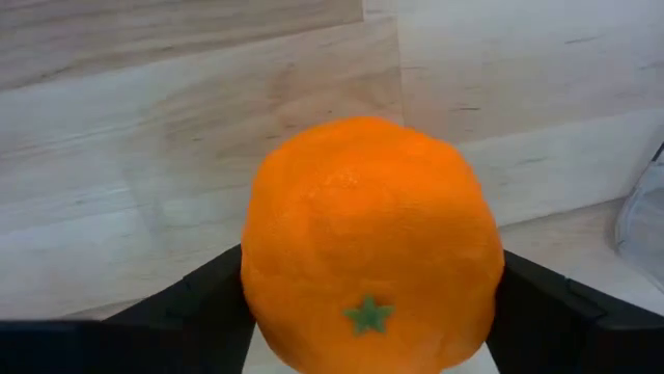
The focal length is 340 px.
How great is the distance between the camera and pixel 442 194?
0.239 feet

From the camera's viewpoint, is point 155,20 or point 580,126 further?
point 580,126

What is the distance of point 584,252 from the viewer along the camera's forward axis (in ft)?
0.466

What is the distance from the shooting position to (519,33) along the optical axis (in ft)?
0.338

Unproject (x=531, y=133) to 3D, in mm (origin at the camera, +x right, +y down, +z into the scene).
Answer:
(69, -20, 117)

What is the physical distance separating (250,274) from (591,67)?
0.407 feet

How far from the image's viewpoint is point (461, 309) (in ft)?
0.248

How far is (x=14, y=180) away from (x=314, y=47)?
10.7 cm

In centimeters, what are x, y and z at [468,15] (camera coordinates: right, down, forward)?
(4.0, -5.2, 10.0)

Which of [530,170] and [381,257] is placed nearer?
[381,257]

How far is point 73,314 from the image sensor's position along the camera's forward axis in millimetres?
133

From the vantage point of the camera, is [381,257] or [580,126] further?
[580,126]

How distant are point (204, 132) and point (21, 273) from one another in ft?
0.299

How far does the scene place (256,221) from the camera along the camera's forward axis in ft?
0.252

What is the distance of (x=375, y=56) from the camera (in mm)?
102

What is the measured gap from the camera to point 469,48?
104 millimetres

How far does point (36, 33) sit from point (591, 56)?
0.167 meters
